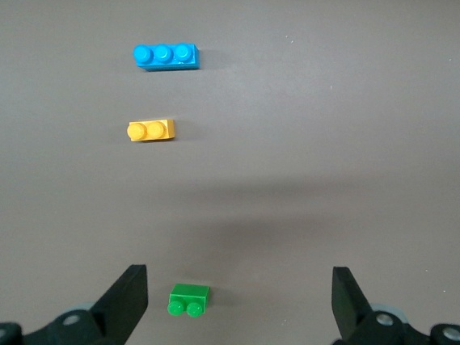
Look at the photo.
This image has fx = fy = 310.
Please tell me how long the yellow block is.
=> 7.3 cm.
Ignore everything else; how wide is the yellow block?
=> 3.2 cm.
Straight-line distance, the blue three-stud brick seen at column 166, row 56 to the green two-stud brick seen at column 189, row 300?
=> 40.6 cm.
What's the distance from my viewpoint to the blue three-stud brick seen at column 166, row 56?
=> 48.4 cm.
gripper aperture needed for the green two-stud brick seen at column 189, row 300?
=> 6.5 cm.
